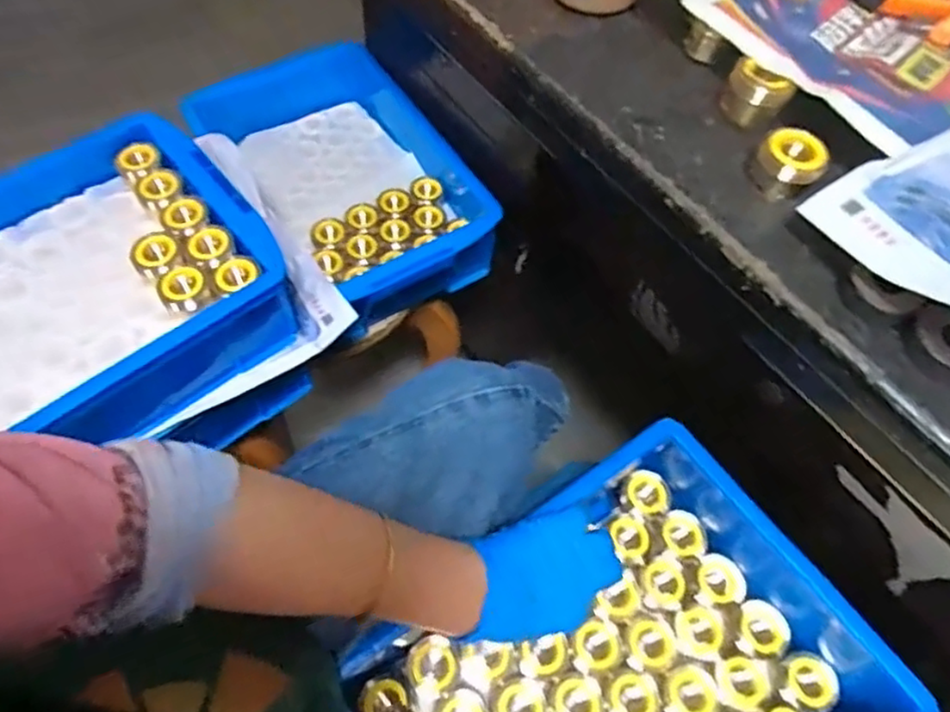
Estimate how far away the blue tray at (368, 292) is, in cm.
78.5
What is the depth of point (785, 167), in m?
0.403
